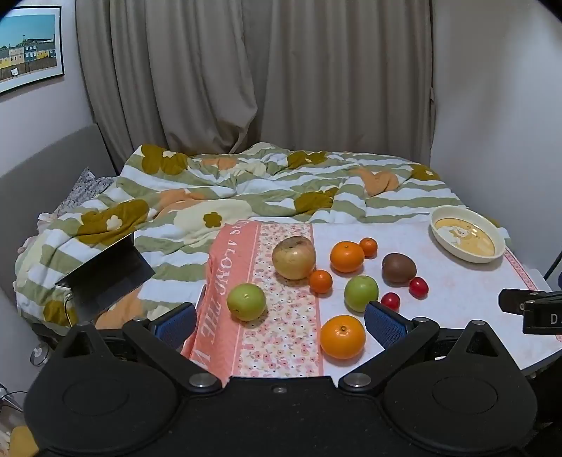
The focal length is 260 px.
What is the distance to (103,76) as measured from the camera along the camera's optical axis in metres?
1.097

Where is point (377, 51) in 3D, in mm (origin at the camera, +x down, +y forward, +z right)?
(-1111, 1135, 555)

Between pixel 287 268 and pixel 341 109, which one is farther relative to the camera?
pixel 341 109

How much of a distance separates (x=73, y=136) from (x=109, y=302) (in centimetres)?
108.6

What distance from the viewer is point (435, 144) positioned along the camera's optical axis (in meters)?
1.322

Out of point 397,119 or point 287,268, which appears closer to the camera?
point 287,268

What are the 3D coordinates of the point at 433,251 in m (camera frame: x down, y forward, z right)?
(0.014, 0.470, 0.310)

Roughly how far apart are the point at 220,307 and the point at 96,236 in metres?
0.732

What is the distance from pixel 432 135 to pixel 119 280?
1.761 meters

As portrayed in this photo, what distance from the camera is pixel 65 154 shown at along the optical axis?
38.76 inches

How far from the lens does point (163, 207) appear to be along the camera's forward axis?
0.968 m

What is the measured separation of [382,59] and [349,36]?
0.784 feet

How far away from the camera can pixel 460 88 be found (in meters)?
0.944

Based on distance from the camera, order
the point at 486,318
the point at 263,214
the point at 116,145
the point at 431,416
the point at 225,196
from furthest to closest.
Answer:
the point at 116,145
the point at 225,196
the point at 263,214
the point at 486,318
the point at 431,416

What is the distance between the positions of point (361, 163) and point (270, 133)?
1.921ft

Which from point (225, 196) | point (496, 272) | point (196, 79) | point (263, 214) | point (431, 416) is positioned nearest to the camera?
point (431, 416)

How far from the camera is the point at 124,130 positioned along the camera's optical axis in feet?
4.433

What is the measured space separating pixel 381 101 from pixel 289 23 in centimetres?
72.3

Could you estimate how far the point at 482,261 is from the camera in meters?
0.410

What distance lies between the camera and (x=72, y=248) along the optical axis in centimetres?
71.5

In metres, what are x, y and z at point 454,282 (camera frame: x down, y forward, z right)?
(0.069, 0.401, 0.318)

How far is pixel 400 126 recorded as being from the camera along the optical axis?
145.6 cm

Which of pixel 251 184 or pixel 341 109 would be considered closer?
pixel 251 184
